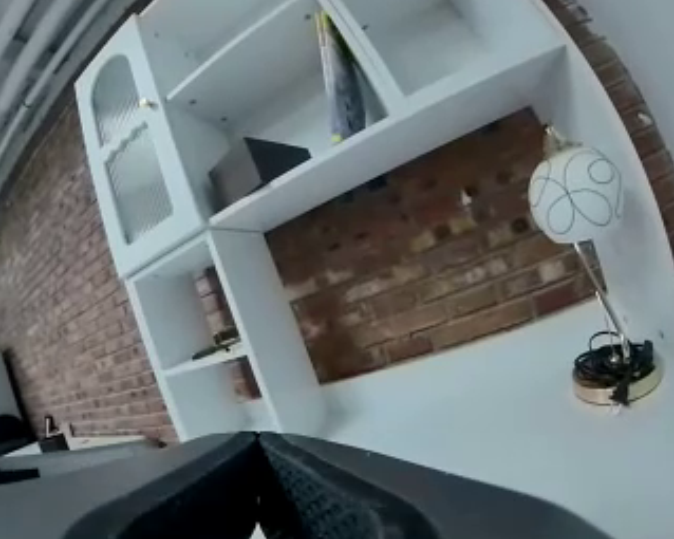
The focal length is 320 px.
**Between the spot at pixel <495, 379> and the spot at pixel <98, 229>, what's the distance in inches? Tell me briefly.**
roughly 57.7 inches

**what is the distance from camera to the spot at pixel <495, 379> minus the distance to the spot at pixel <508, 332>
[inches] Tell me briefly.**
Approximately -4.6 inches.

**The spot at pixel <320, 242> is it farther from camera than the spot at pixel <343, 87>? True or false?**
True

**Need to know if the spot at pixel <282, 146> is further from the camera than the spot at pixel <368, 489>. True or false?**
True

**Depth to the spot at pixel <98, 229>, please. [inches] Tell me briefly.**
43.9 inches.

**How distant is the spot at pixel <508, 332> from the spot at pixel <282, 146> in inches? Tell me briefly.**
Roughly 25.1 inches.

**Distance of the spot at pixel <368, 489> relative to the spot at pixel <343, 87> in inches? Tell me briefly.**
About 23.9 inches.

